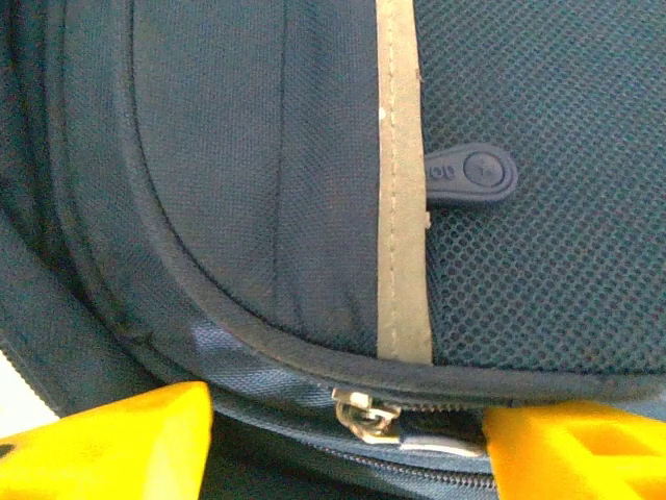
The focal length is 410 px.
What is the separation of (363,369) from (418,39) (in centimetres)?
7.5

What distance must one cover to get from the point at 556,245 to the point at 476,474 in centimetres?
5.8

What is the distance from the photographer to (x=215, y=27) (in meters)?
0.099

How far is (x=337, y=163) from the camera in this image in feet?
0.293

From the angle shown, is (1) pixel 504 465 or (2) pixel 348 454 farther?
(2) pixel 348 454

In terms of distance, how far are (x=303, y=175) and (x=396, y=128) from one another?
2.3cm

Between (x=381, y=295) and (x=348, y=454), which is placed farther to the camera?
(x=348, y=454)

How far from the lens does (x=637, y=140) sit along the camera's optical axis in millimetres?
91

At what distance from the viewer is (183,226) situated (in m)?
0.088

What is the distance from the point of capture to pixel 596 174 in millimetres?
88

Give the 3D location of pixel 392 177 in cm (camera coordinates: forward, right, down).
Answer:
(8.4, 1.1, -1.5)

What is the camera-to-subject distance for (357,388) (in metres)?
0.077

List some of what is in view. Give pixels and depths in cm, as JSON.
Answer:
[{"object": "student bag", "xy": [229, 156], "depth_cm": 9.2}]

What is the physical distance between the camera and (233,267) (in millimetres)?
87

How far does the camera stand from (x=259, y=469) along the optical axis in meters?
0.109

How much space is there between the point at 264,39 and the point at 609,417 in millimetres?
107

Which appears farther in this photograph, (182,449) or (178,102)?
(178,102)

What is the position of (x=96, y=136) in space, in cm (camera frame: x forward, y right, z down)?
(10.4, -6.2, -2.9)
